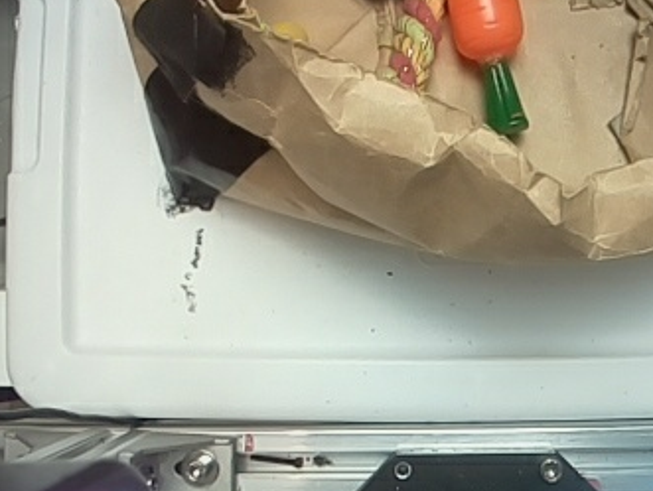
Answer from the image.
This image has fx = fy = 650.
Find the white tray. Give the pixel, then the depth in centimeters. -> 458,318, 25.2 cm
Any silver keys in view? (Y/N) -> N
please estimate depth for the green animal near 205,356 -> I can't tell, because I don't see any green animal.
